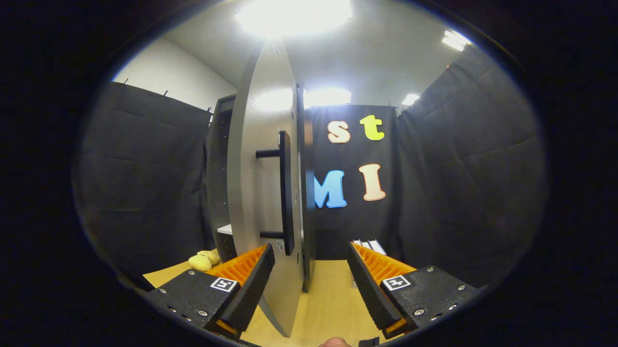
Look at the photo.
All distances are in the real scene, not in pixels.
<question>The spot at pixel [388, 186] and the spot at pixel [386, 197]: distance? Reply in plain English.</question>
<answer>Looks like 94 millimetres.</answer>
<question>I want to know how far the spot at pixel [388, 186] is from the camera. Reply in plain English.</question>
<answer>Depth: 1035 millimetres.</answer>
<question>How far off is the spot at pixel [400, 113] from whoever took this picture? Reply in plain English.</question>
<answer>Depth: 1151 millimetres.</answer>
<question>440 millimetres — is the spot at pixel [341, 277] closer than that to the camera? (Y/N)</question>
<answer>N</answer>
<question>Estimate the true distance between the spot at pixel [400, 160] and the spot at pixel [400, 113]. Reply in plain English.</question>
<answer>About 535 millimetres apart.</answer>
